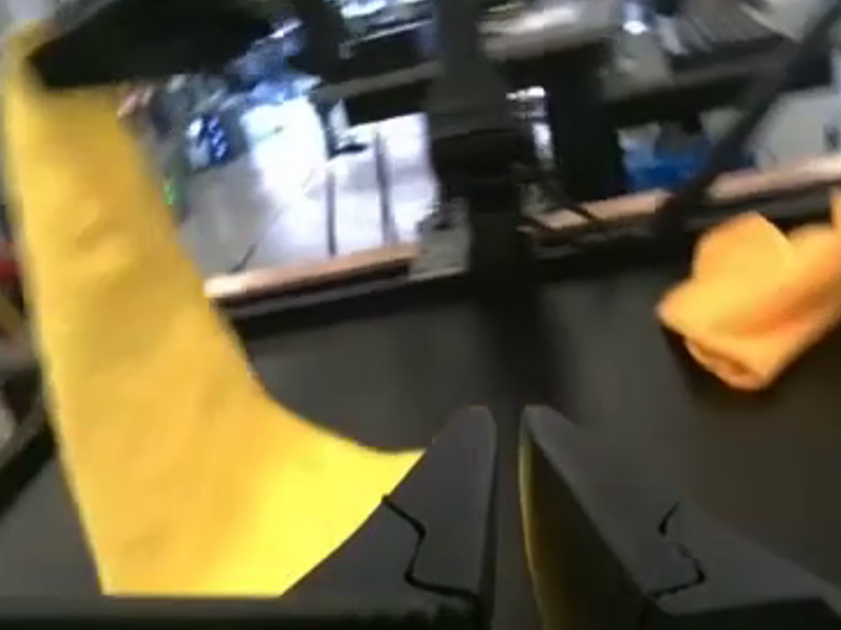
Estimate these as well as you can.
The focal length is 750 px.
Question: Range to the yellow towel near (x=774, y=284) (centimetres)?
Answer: Roughly 49.5 centimeters.

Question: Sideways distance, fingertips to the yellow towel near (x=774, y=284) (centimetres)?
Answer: Right: 21.0 centimeters.

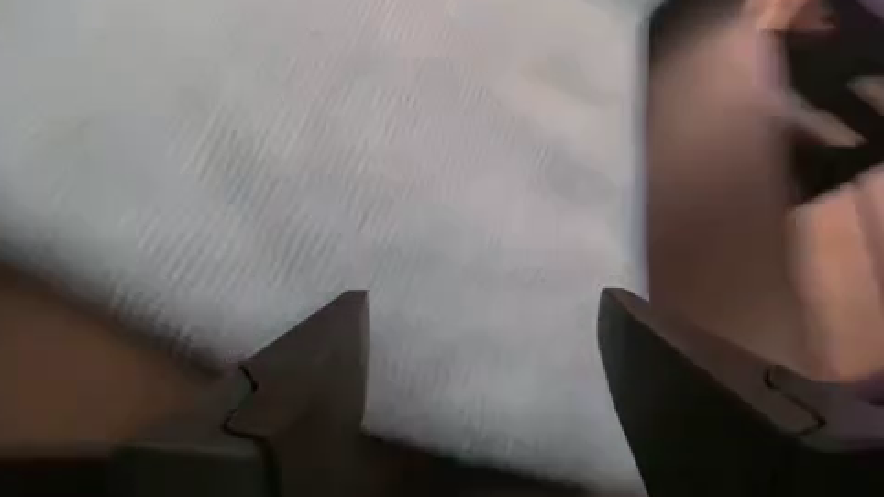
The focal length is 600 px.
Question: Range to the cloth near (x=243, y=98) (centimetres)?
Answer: Roughly 13.8 centimeters.

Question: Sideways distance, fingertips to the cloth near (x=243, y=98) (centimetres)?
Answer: Left: 5.5 centimeters.

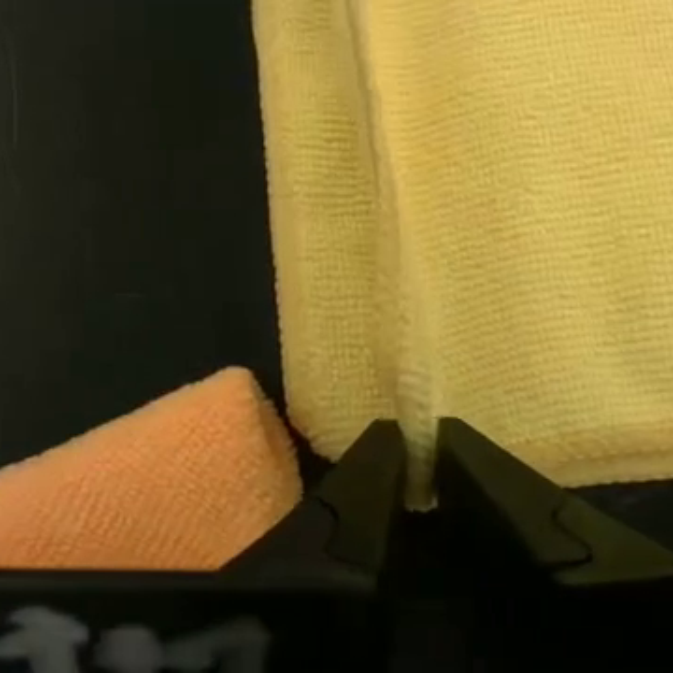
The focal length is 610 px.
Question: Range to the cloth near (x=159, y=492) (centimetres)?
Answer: Roughly 10.9 centimeters.

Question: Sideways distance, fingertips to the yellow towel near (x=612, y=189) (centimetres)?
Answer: Right: 4.1 centimeters.

